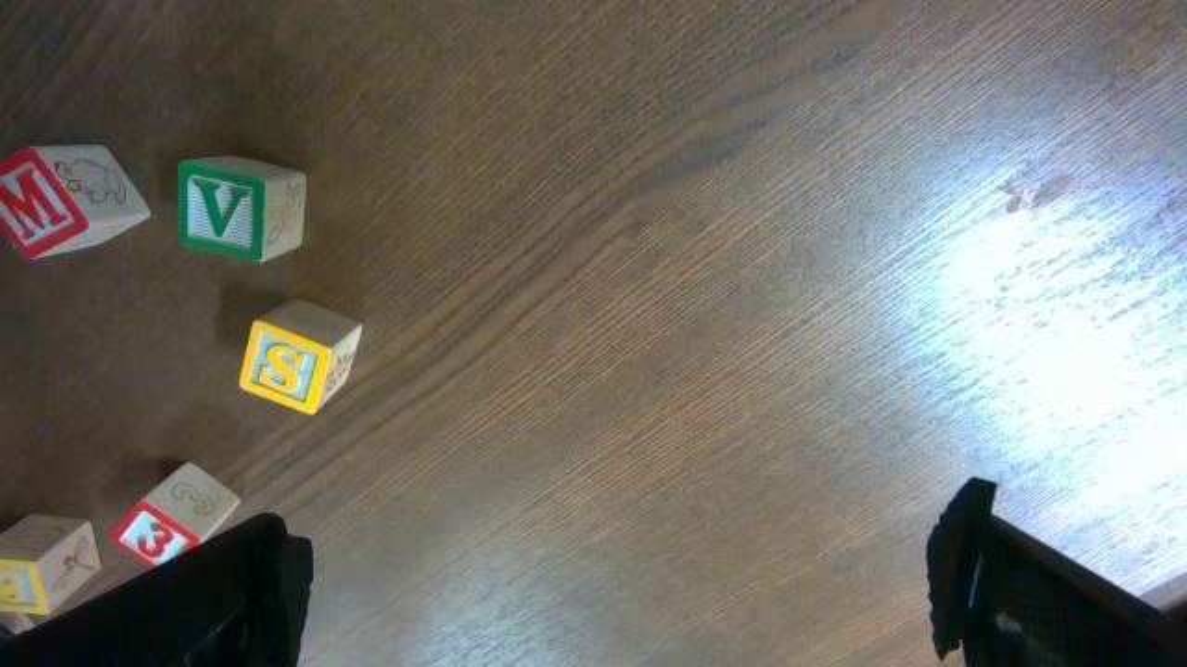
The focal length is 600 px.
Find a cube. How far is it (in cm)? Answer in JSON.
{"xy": [303, 343], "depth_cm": 22.1}
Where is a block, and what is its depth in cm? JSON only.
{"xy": [71, 202], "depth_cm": 20.6}
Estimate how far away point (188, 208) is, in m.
0.21
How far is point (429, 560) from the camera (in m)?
0.29
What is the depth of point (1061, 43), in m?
0.21
